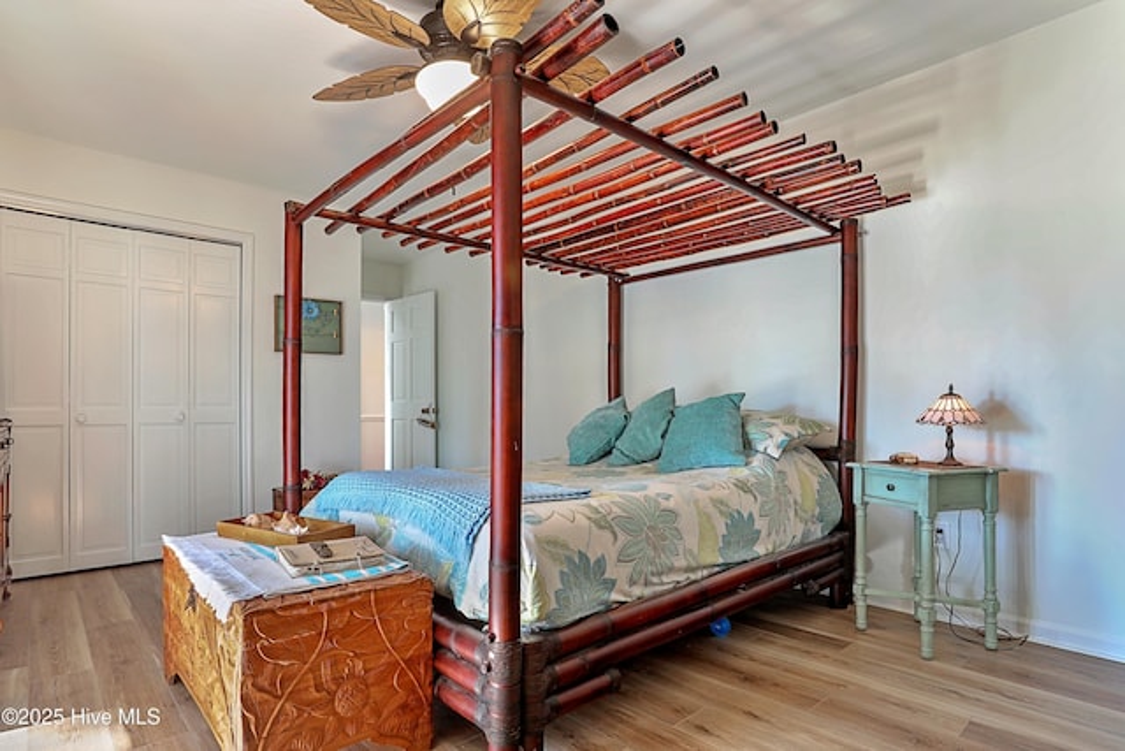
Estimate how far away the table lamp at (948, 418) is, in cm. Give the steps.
Edge pixels: (916, 419), (960, 464)
Actual size ≈ 25.0 cm
Size in pixels = √((960 − 916)² + (464 − 419)²) = 63 px
Focal length ≈ 620 px
Distance from the camera = focal length × actual size ÷ size in pixels = 620 × 25.0 ÷ 63 = 246.0 cm
